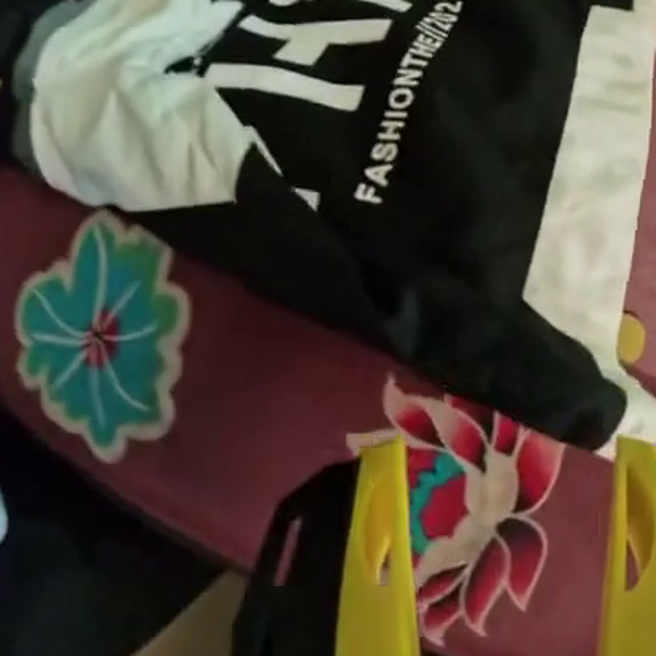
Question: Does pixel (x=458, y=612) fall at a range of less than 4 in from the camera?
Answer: no

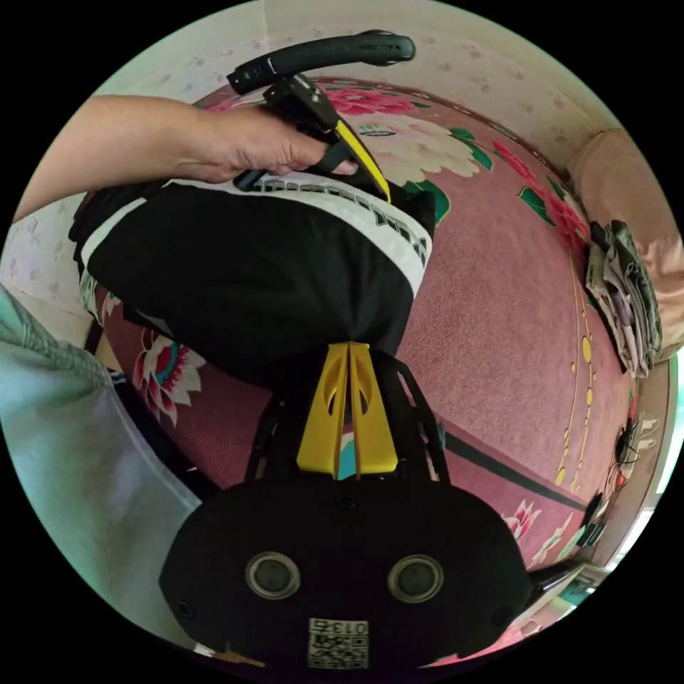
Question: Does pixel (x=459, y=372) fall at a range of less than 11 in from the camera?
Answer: yes

